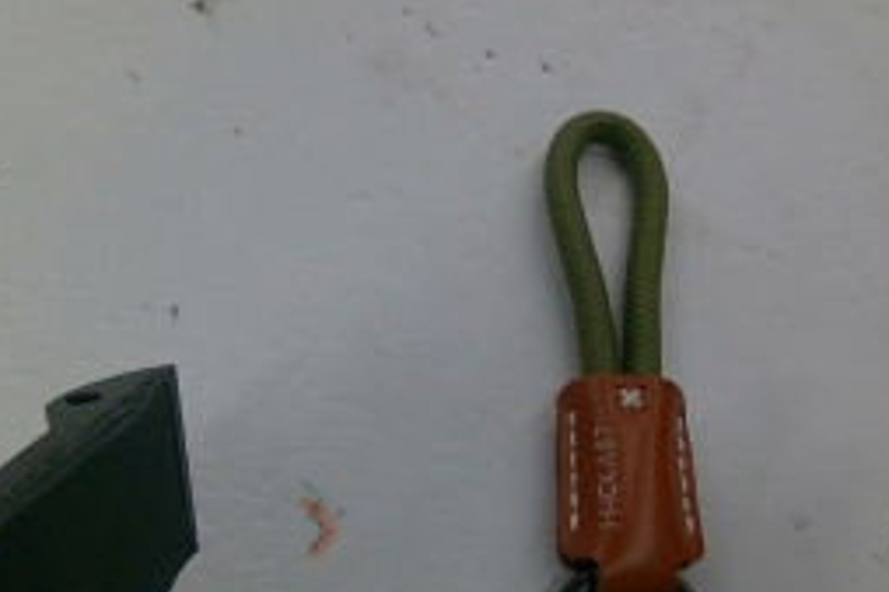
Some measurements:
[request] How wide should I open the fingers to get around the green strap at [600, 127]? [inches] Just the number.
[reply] 0.9
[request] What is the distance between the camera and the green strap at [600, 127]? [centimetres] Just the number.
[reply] 16.8
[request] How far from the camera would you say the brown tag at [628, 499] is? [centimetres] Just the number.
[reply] 12.4
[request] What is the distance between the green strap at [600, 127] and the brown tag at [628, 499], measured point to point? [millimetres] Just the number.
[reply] 86
